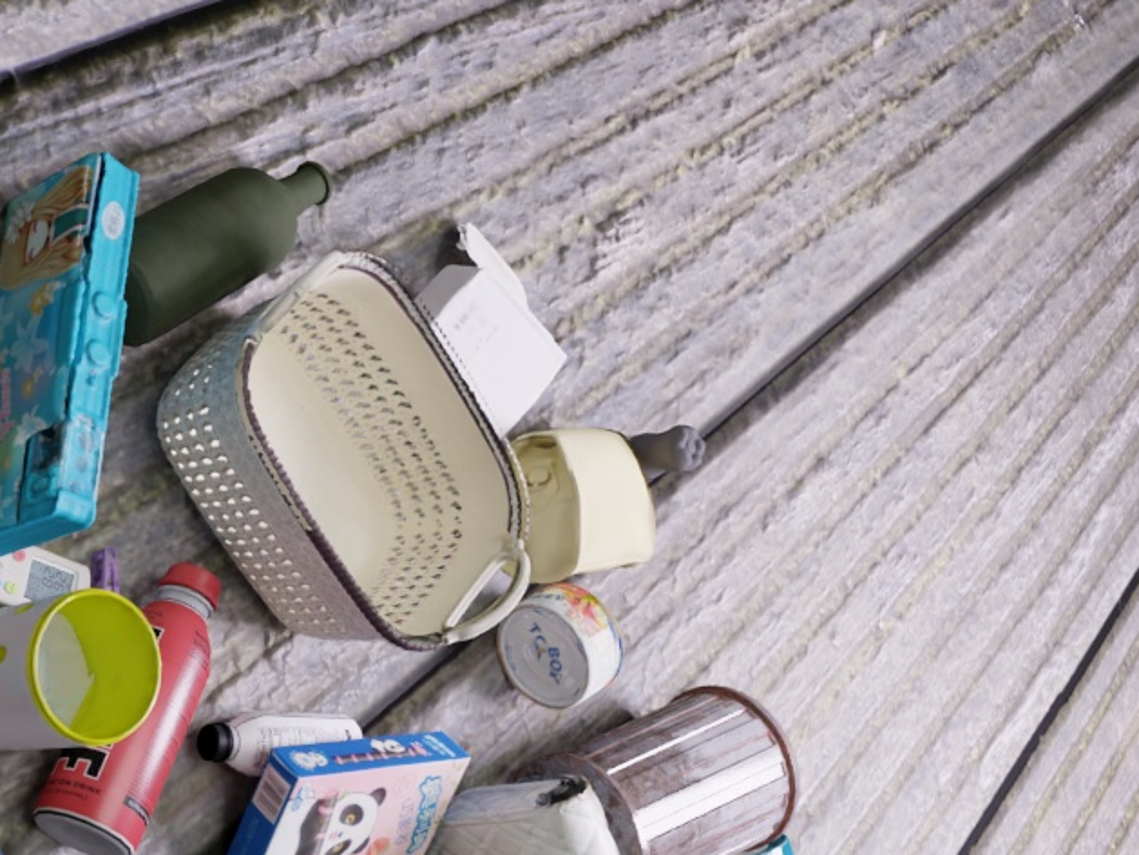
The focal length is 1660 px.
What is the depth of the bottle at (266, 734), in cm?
105.2
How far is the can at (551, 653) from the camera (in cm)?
121.9
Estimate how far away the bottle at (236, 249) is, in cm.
107.1
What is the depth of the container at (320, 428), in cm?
106.1
